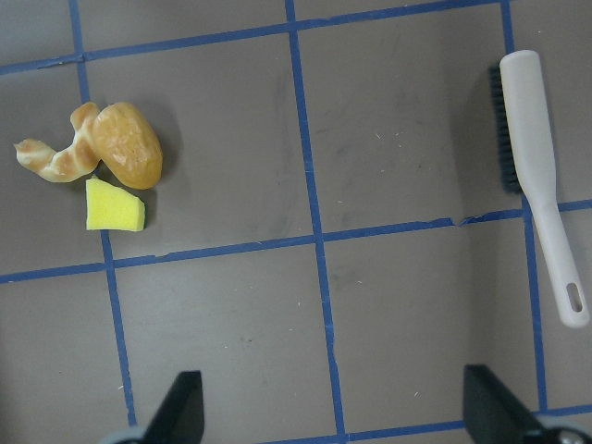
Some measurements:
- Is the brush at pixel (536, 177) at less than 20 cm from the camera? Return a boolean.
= false
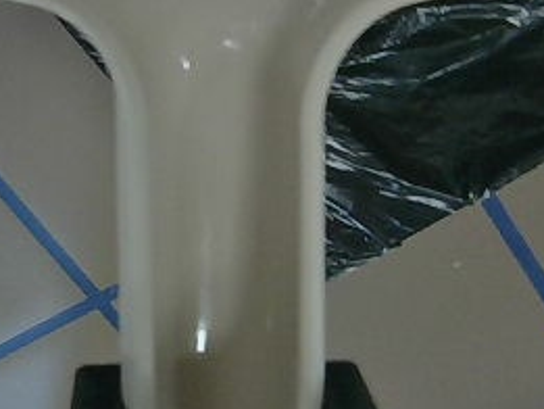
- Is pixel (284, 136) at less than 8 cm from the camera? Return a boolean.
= false
